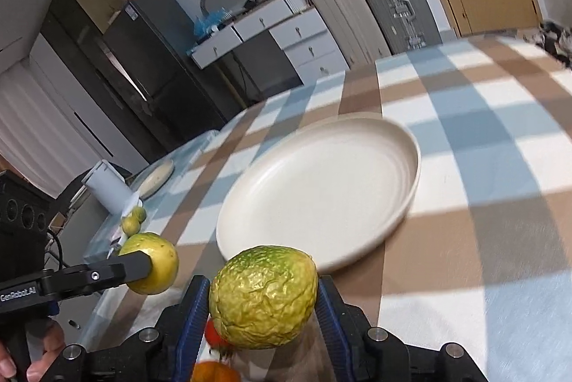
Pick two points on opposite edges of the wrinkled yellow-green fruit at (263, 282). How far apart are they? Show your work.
Actual size ~ 4.5 cm
Endpoints: (263, 245), (263, 349)
Size in pixels = 349 - 245 = 104 px
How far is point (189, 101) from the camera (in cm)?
222.3
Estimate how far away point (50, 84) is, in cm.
257.7
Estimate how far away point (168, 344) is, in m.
0.074
